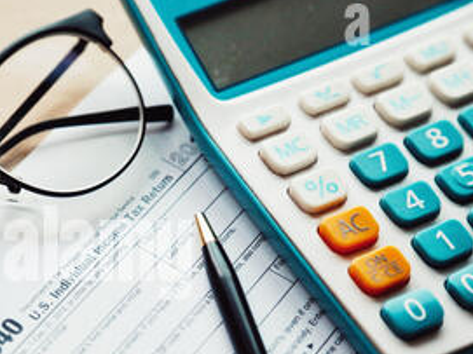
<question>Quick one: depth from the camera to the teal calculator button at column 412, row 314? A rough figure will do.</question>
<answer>0.28 meters</answer>
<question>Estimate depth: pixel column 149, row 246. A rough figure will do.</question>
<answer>0.31 meters</answer>
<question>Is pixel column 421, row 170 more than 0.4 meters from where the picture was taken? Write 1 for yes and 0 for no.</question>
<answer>0</answer>
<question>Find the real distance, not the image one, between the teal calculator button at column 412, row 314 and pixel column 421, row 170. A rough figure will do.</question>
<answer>0.05 meters</answer>
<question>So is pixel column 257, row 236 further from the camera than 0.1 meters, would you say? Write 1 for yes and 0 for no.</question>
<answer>1</answer>
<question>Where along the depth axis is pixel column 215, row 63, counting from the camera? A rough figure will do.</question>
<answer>0.31 meters</answer>
